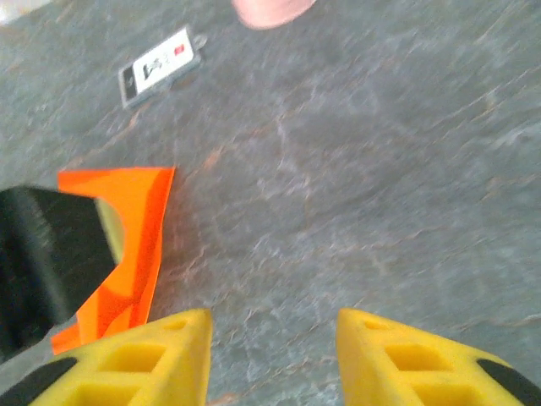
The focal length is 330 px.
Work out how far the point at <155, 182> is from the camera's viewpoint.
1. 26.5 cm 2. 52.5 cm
1
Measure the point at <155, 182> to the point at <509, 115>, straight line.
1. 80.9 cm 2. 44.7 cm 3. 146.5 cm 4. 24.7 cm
4
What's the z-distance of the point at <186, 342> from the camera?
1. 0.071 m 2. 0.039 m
1
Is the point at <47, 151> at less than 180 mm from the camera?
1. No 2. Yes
1
